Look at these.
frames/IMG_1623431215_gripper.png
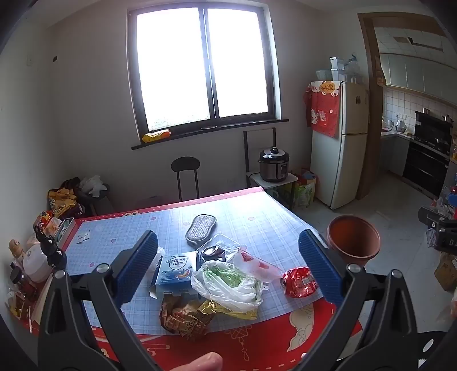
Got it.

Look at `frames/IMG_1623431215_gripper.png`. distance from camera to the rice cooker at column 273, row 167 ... 5 feet
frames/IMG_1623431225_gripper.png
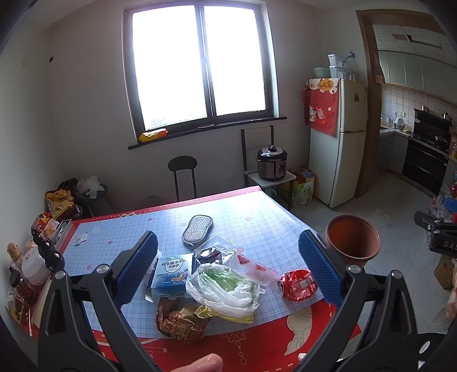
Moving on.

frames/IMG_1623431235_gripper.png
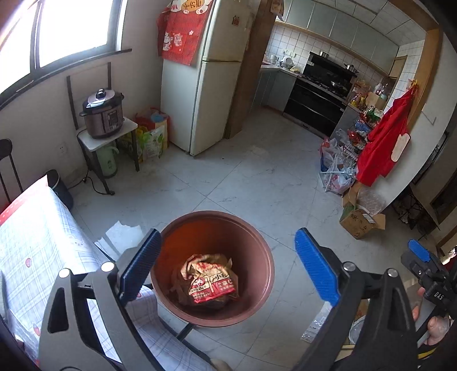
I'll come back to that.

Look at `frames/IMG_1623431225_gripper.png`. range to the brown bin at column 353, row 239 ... 2 feet
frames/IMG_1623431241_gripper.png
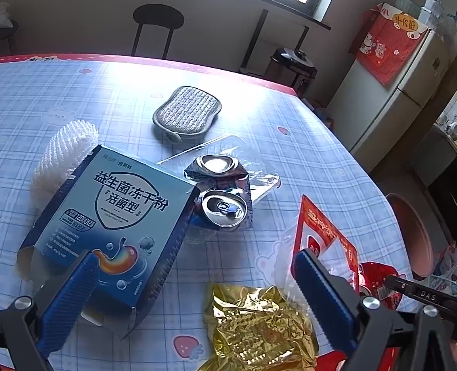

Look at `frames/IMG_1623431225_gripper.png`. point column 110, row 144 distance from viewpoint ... 4 feet
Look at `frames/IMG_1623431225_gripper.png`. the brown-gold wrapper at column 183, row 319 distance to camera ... 1 foot
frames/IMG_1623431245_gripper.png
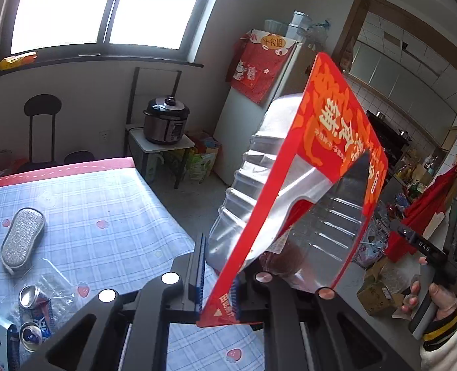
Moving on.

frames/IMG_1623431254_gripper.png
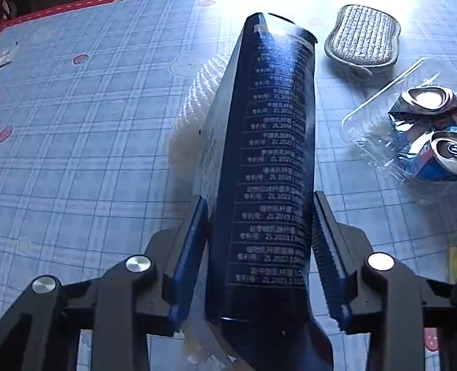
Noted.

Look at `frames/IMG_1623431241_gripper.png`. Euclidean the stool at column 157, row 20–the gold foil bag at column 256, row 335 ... 4 feet
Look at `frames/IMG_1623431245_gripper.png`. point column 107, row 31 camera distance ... 3 feet
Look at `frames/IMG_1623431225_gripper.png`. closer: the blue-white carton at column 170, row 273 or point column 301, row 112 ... The blue-white carton at column 170, row 273
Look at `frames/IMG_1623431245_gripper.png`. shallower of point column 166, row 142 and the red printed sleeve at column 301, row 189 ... The red printed sleeve at column 301, row 189
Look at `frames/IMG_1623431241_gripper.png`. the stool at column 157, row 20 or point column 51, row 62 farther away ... The stool at column 157, row 20
